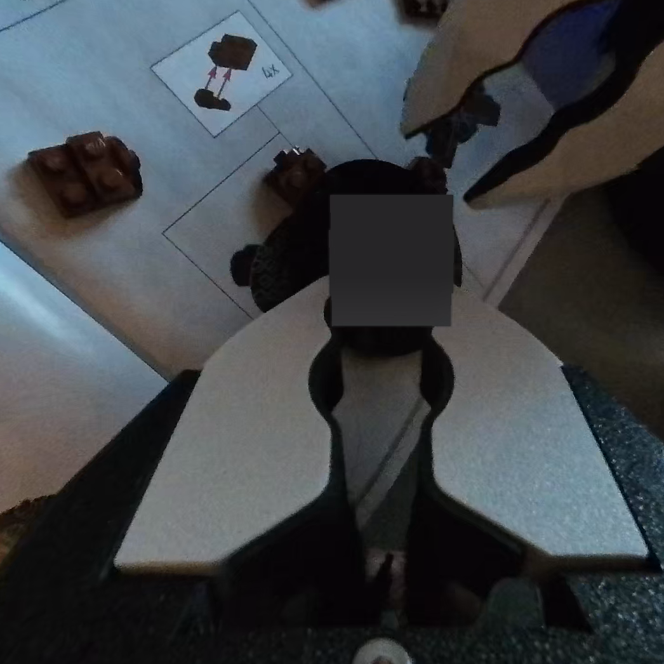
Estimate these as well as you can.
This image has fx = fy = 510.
Depth reading at pixel x=58, y=355?
=> 122 millimeters
please estimate depth for pixel x=198, y=558
=> 67 millimeters
Quick check: how far is pixel x=130, y=259 from pixel x=58, y=355?
=> 29 millimeters
distance pixel x=198, y=558 and pixel x=346, y=9
=> 179 millimeters
How much distance separates the camera from pixel x=199, y=551?
=> 68 millimeters
What's the range from the camera to pixel x=25, y=282?
=> 122 millimeters
